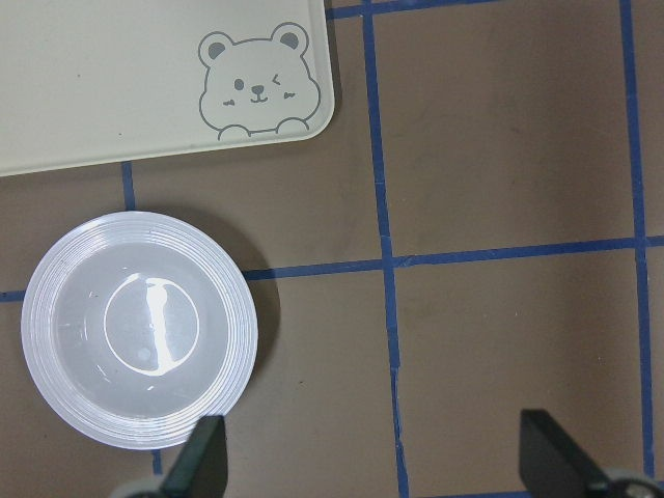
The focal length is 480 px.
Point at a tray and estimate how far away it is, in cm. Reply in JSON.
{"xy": [103, 84], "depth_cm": 46.5}
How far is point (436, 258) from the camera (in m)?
0.466
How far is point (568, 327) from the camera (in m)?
0.466
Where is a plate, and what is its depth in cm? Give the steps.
Location: (137, 330)
Edges: (41, 393), (235, 265)
Size in the image = √((235 - 41)² + (393 - 265)²) = 232 px
Real size ≈ 22.4 cm
Depth = focal length × real size / size in the image = 480 × 22.4 / 232 = 46.3 cm
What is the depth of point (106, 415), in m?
0.463
